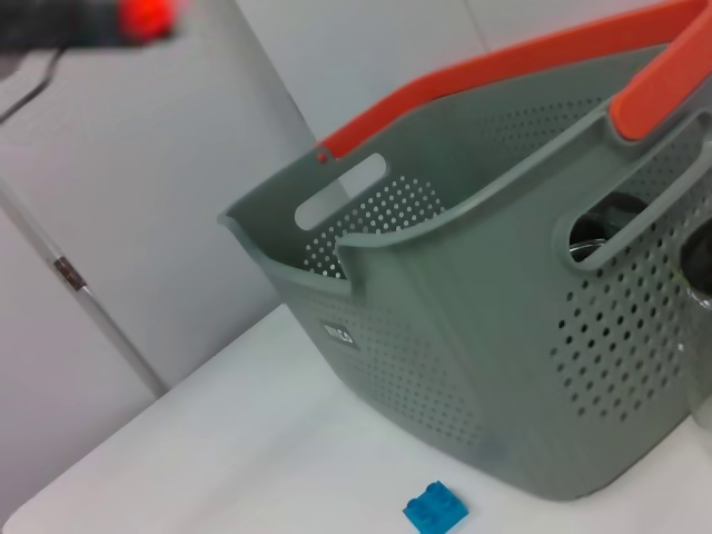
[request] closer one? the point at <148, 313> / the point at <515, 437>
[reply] the point at <515, 437>
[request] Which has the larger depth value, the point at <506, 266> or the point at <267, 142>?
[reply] the point at <267, 142>
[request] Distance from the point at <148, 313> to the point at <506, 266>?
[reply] 0.620 m
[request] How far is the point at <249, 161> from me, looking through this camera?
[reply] 0.884 m
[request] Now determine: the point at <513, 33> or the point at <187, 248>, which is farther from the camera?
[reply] the point at <187, 248>
